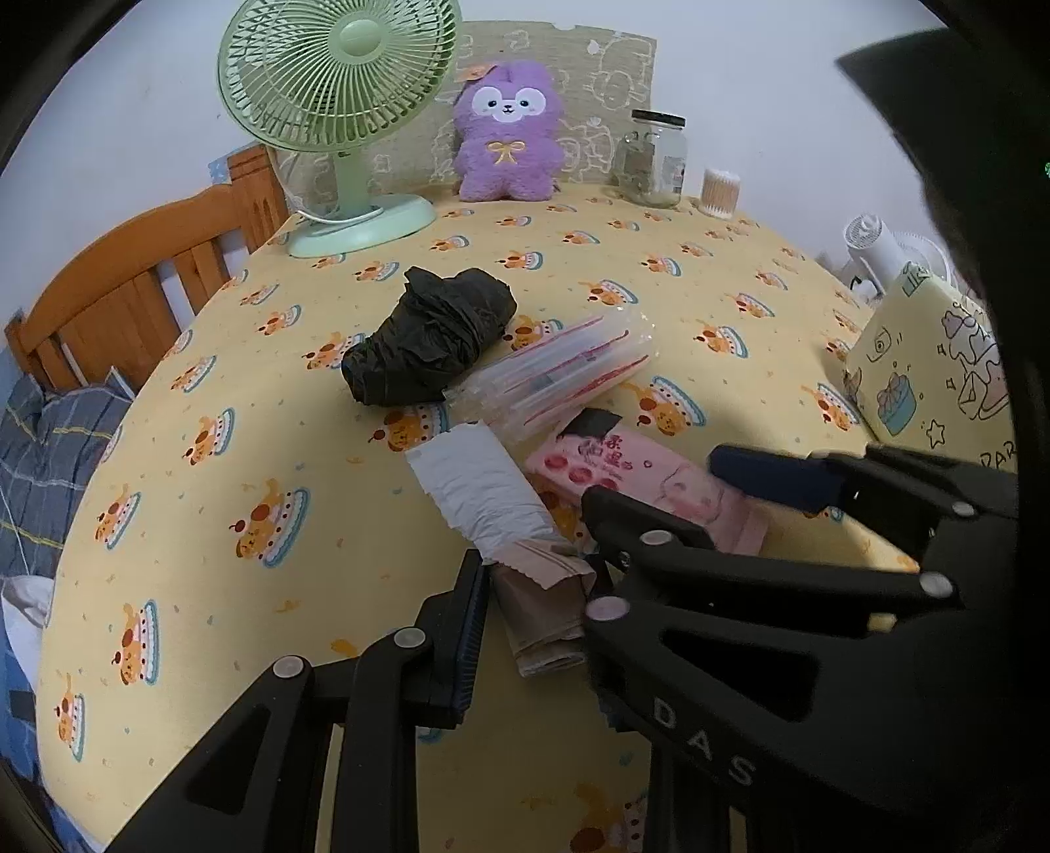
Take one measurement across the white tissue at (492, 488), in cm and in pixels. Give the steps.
Real size ≈ 2.9 cm
Opposite edges: (446, 521), (519, 470)
Size in pixels = √((519 − 446)² + (521 − 470)²) = 89 px
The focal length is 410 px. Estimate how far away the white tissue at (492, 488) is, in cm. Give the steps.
Depth = focal length × real size / size in pixels = 410 × 2.9 / 89 = 13.4 cm
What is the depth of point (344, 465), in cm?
15.5
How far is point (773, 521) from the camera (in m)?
0.14
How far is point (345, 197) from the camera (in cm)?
33.2
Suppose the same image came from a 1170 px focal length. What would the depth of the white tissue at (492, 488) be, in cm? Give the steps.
Depth = focal length × real size / size in pixels = 1170 × 2.9 / 89 = 38.1 cm
